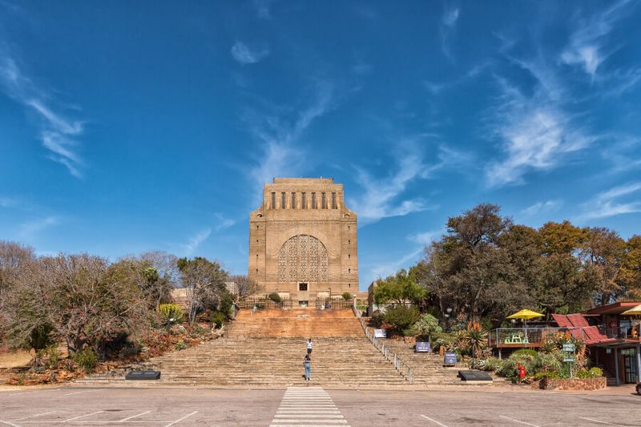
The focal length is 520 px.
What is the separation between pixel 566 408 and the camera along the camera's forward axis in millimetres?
14867

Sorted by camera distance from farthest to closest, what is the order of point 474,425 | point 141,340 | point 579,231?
point 579,231, point 141,340, point 474,425

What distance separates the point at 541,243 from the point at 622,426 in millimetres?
43220

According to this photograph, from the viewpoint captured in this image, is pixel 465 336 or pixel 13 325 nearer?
pixel 13 325

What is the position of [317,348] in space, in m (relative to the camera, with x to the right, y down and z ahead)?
(-0.17, 8.27, 31.73)

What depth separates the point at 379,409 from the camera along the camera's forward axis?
14.2 meters

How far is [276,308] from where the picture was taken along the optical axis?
172ft

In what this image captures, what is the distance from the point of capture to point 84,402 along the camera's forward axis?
15547 mm

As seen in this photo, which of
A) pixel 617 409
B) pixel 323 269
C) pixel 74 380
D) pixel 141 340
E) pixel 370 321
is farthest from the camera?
pixel 323 269

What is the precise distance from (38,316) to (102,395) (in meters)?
8.98

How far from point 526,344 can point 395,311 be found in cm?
922

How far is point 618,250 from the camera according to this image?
1980 inches

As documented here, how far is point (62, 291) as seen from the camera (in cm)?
2545

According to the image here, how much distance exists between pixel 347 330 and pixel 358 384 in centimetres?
1668

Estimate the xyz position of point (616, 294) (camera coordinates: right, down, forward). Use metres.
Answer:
(29.37, 8.03, 51.25)

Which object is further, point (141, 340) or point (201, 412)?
point (141, 340)

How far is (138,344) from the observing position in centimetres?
2917

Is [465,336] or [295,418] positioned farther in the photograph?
[465,336]

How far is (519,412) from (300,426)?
6632 millimetres

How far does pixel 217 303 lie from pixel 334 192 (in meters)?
28.8

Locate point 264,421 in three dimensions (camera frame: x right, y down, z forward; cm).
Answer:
(-126, 473, 1173)

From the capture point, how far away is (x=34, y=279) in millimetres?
25562

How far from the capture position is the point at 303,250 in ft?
226
